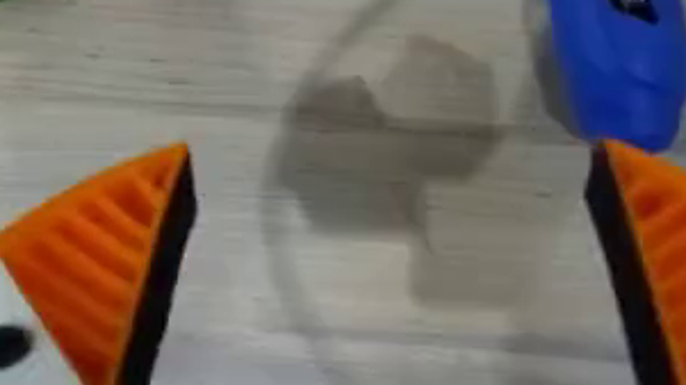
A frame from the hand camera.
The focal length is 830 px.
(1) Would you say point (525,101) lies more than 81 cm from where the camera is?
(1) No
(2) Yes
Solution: (1)
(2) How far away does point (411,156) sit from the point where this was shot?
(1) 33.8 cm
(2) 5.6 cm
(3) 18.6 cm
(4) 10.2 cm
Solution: (1)
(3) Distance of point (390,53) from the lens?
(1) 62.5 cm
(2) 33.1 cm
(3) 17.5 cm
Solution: (2)
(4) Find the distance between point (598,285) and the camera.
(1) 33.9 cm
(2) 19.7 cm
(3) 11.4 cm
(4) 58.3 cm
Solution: (1)
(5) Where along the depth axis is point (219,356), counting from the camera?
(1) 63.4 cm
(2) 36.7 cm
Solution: (2)
